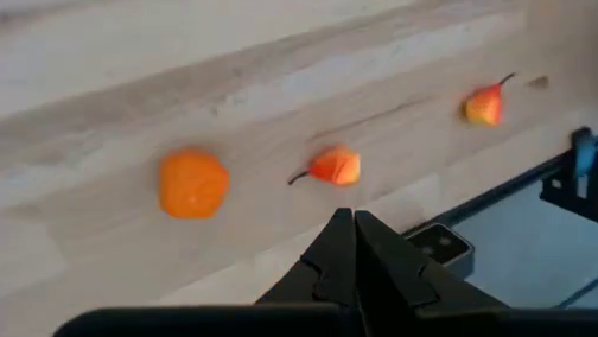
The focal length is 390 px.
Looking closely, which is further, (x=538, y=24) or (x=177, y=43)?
(x=538, y=24)

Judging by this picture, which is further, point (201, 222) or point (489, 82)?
point (489, 82)

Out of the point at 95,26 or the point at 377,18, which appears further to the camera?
the point at 377,18

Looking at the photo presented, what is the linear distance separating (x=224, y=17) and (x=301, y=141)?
0.308 ft

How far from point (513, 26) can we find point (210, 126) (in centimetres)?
25.9

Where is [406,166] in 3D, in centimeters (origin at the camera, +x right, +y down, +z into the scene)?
(8.8, -0.2, 31.1)

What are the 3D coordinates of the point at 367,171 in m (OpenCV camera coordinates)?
(0.053, 0.002, 0.296)

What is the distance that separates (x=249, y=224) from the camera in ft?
0.89

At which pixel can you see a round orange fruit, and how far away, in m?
(195,182), 0.220 m

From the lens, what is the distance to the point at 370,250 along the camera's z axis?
0.08 m

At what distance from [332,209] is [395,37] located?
0.13 m

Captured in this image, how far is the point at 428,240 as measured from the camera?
318 millimetres

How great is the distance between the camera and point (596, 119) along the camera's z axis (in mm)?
394

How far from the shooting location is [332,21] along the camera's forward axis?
24.5 cm

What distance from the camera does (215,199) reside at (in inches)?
8.90

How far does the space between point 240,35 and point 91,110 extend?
92 millimetres

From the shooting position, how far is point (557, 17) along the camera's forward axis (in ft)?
1.06

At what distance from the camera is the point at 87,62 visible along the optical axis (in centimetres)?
20.1
